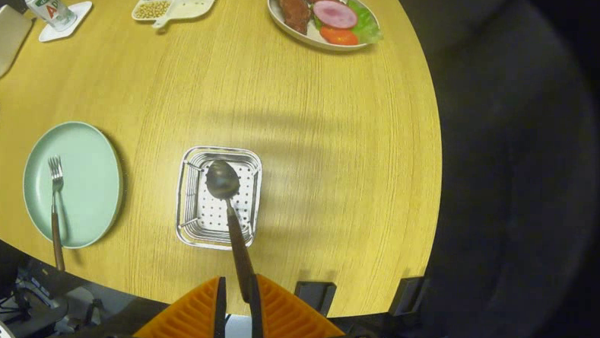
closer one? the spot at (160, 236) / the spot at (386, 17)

spot at (160, 236)

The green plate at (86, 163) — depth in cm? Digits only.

27.0

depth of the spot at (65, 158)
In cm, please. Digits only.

26.1

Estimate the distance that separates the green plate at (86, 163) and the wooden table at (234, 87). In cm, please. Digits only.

26.2

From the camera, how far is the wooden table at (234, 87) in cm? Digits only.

33.5

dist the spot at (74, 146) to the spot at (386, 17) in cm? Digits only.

65.5

